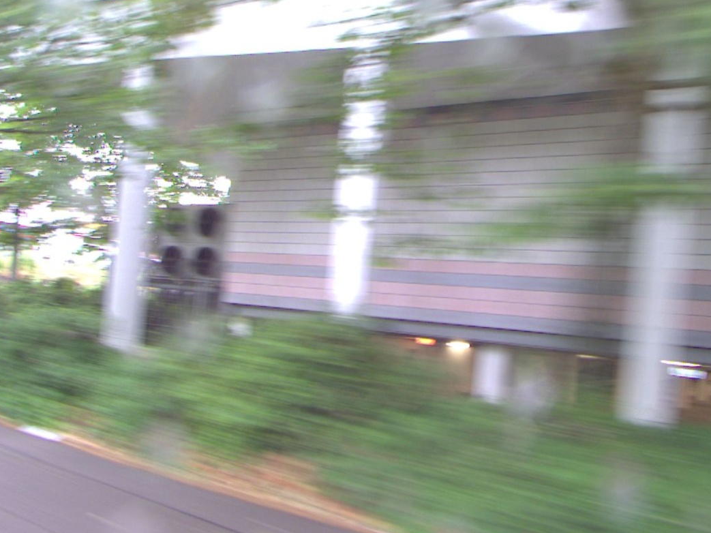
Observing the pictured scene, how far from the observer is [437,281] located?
14.0 metres

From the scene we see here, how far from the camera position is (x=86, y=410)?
659 cm

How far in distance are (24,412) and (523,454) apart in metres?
4.73

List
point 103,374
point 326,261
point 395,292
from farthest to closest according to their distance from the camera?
point 326,261 > point 395,292 > point 103,374

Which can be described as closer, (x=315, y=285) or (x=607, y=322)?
(x=607, y=322)

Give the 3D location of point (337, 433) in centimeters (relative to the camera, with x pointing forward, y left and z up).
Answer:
(534, 14, -129)

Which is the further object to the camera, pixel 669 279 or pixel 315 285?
pixel 315 285

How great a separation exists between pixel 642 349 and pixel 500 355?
410cm

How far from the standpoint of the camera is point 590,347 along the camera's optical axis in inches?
202

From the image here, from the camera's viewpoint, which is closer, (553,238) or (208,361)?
(553,238)

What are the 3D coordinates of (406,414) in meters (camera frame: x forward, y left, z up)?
(5.89, -0.46, -1.27)

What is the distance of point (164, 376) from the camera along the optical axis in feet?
21.5

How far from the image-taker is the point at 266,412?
5593 mm

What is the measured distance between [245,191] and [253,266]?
191cm

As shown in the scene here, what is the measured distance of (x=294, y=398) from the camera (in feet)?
17.6

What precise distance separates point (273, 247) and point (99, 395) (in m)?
10.3

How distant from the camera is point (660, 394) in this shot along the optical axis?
30.4 ft

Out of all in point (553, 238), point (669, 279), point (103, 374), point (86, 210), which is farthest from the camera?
point (86, 210)

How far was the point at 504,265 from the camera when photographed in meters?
4.76

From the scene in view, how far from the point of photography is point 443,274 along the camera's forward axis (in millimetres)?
13984

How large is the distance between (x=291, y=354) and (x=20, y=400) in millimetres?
2929

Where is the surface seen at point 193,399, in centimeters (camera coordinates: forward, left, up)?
(583, 139, -111)

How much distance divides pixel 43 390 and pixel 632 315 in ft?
30.9
